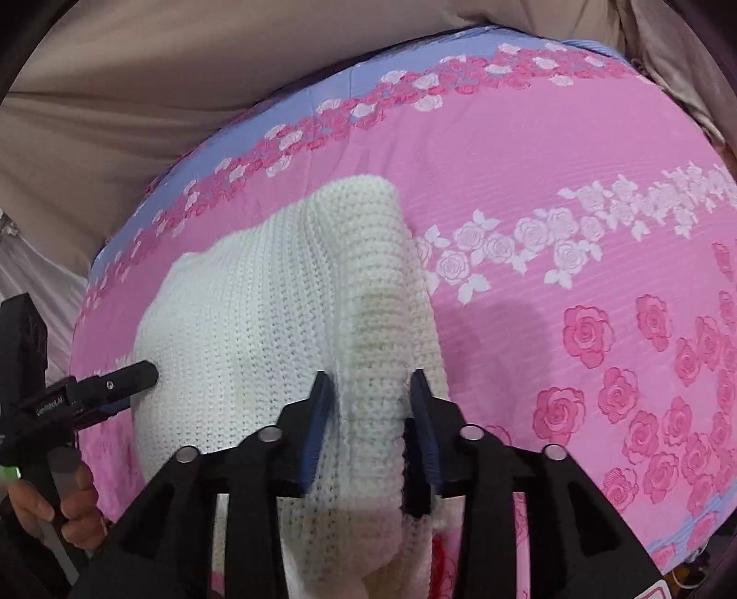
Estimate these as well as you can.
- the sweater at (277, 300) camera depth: 149 millimeters
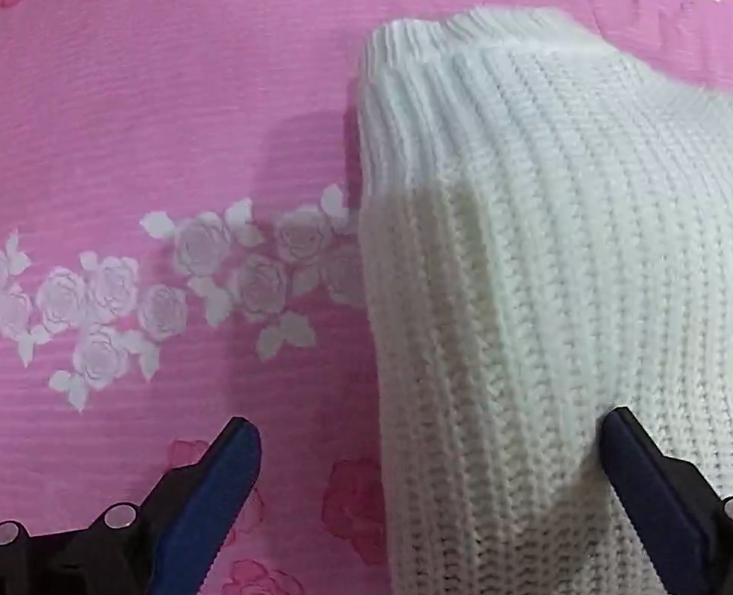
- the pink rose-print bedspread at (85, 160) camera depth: 175 millimeters
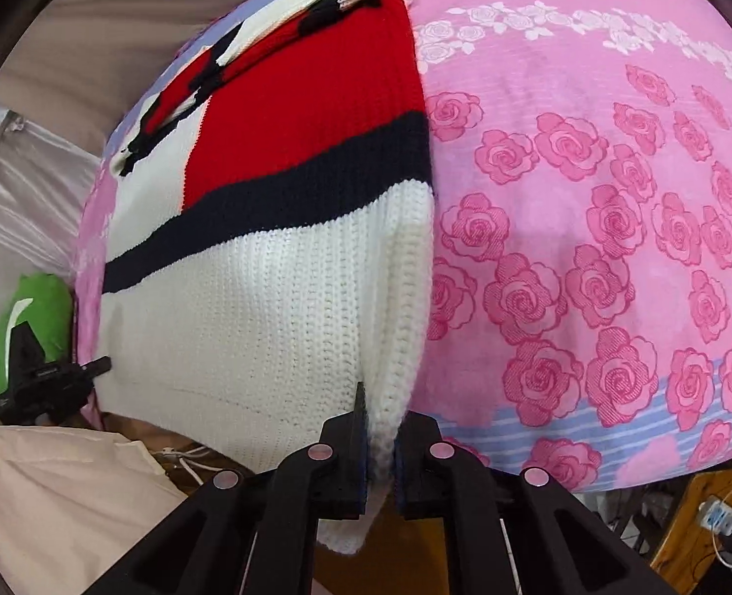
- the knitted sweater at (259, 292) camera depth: 143 millimeters
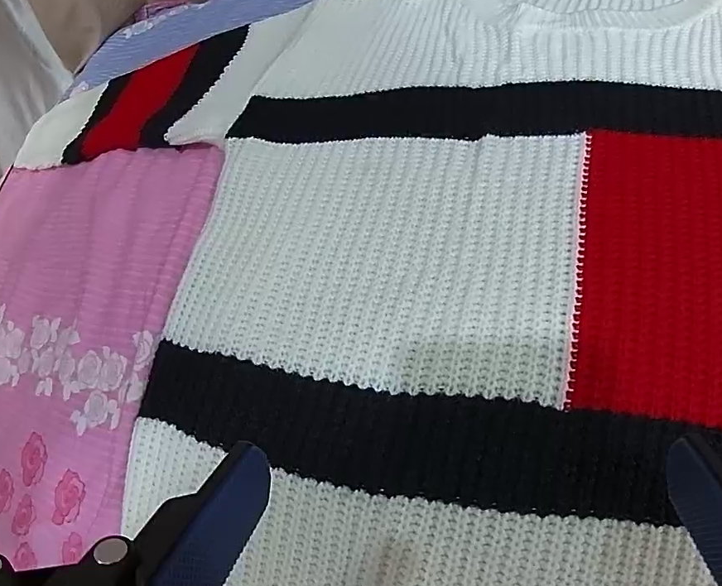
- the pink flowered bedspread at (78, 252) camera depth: 365 millimeters
